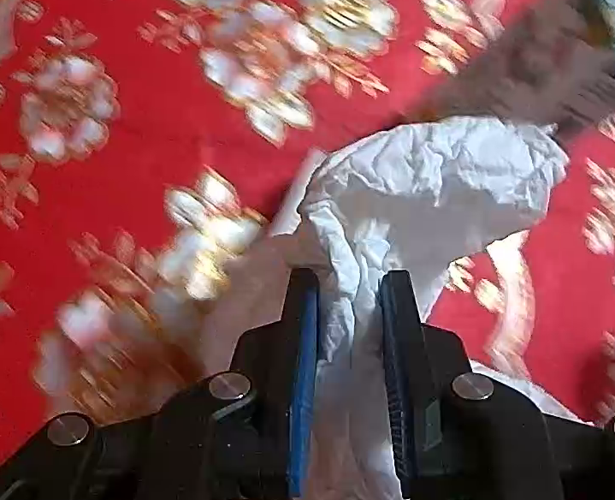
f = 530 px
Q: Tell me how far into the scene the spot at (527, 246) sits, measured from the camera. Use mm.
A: 244 millimeters
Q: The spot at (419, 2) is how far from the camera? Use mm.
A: 272 millimeters
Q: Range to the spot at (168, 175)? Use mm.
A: 209 millimeters
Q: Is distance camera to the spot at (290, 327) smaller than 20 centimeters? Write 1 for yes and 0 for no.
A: 1
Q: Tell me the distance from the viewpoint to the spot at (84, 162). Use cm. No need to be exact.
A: 20 centimeters
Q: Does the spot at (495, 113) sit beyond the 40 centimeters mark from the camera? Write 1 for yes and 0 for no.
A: 0
